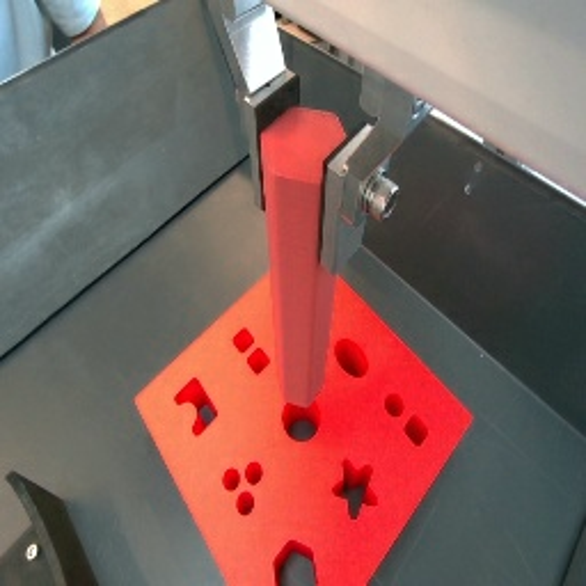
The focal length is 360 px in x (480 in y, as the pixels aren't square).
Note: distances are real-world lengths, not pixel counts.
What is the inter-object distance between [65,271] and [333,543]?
0.407 m

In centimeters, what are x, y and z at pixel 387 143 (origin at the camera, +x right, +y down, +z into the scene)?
(3.2, -3.5, 11.1)

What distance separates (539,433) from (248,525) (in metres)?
0.304

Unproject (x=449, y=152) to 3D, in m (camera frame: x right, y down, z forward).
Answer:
(0.155, -0.100, 0.336)

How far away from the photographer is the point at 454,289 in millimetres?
406

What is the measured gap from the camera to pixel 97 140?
48.1 cm

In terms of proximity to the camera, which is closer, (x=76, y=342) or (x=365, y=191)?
(x=365, y=191)

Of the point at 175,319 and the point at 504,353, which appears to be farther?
the point at 175,319

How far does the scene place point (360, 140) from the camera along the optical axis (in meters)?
0.114

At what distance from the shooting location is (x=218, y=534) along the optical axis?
0.293m

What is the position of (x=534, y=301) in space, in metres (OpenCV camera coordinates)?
(0.238, 0.006, 0.340)

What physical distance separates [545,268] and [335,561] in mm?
266

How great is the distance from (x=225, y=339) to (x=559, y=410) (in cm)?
35.6

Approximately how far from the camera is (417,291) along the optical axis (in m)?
0.449

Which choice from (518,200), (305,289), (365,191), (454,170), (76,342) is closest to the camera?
(365,191)

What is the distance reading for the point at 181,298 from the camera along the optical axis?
462mm

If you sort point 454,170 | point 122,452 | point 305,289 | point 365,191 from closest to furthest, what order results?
point 365,191, point 305,289, point 454,170, point 122,452

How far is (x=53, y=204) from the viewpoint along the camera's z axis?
1.497 feet

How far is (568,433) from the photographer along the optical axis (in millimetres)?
365

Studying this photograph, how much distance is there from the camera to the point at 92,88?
0.478 m

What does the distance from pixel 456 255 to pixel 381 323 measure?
0.101 metres

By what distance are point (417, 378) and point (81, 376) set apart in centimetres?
37.7

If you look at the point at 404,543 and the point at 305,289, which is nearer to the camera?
the point at 305,289
